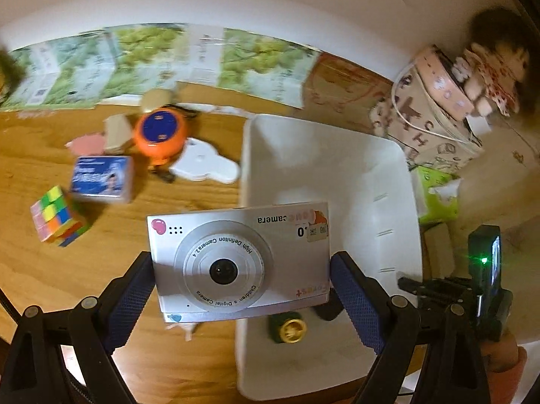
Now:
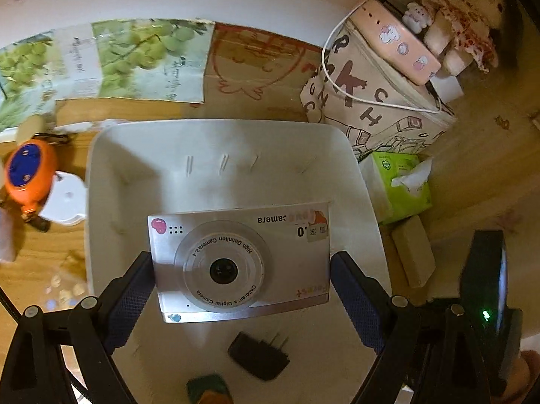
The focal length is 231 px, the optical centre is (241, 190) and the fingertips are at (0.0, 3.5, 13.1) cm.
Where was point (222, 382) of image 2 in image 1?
[298, 315]
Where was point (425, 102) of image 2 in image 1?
[460, 135]
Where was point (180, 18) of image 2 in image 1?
[296, 42]
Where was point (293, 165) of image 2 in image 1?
[362, 167]
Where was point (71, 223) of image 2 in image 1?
[198, 179]
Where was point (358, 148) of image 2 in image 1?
[408, 162]
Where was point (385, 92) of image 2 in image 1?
[432, 124]
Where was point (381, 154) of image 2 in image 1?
[424, 169]
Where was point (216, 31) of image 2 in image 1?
[320, 56]
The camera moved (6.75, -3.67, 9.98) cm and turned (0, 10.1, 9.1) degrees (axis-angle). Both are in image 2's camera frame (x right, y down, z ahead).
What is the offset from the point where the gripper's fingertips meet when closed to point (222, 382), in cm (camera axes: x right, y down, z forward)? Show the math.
In image 1: (298, 315)
Lens distortion: too large to triangulate
Depth ≈ 17.1 cm
Right of the camera ≈ -1.9 cm
Down from the camera ≈ 19.1 cm
From the fingertips = (right, down, depth) − fingertips = (-1.9, 19.1, 17.1) − (0.0, 3.5, 13.1) = (-1.9, 15.6, 4.0) cm
Between the fingers? no
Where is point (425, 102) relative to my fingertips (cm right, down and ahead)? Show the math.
In image 1: (460, 135)
Lens distortion: too large to triangulate
Depth ≈ 18.3 cm
Right of the camera ≈ 20.6 cm
Down from the camera ≈ -9.9 cm
From the fingertips = (right, down, depth) − fingertips = (20.6, -9.9, 18.3) − (0.0, 3.5, 13.1) = (20.6, -13.4, 5.2) cm
Between the fingers? no
